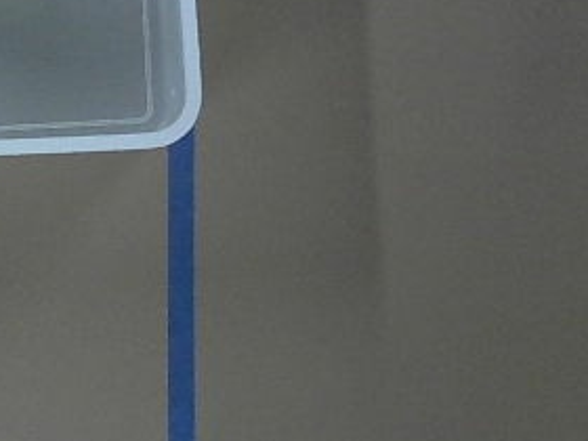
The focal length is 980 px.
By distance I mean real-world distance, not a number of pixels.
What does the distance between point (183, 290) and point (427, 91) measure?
120 millimetres

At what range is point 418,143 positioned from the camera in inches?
14.98

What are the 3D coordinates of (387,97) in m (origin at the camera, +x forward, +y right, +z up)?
(0.379, 0.035, 0.047)

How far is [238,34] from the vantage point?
1.219ft

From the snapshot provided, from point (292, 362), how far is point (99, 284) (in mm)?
79

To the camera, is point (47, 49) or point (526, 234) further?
point (526, 234)

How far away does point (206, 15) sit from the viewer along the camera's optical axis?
1.216 ft

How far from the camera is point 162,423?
0.369 m

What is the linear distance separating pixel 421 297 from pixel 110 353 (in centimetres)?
12.0

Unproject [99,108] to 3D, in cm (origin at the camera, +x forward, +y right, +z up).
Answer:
(36.5, -7.3, 4.3)

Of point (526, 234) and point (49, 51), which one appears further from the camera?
point (526, 234)

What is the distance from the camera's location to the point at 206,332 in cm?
37.1

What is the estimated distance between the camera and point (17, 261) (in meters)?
0.361

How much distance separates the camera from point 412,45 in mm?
380

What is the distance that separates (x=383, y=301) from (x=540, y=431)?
0.077 m

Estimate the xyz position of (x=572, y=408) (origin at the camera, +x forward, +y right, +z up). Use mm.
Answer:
(389, 104, -71)

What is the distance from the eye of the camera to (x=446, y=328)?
0.382 metres

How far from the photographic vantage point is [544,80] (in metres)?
0.386

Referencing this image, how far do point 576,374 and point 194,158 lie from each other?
0.166 meters

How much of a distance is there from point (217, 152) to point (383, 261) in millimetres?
75
